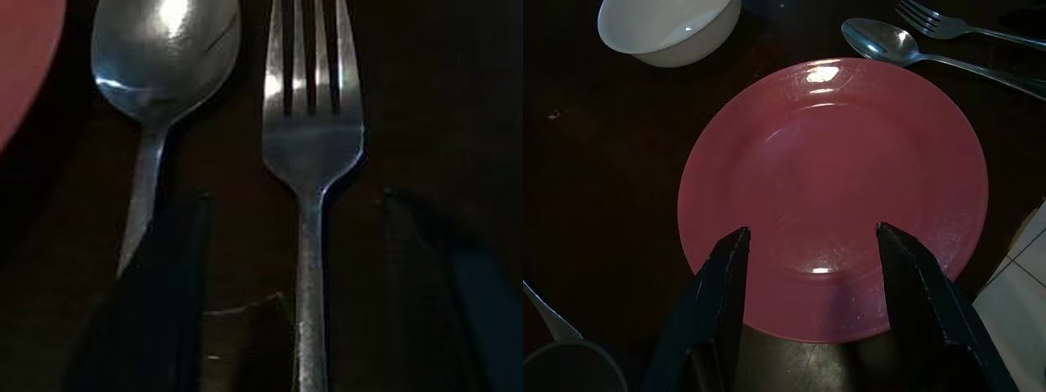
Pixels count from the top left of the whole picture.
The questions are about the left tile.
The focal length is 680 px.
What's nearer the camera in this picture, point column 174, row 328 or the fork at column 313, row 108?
Point column 174, row 328.

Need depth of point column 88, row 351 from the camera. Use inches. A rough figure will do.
Approx. 3 inches.

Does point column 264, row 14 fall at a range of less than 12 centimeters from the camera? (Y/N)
N.

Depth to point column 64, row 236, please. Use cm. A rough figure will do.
Approx. 16 centimeters.

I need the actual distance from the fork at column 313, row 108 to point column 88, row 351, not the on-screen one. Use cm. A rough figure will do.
Approx. 10 centimeters.

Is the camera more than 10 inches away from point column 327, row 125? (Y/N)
N.

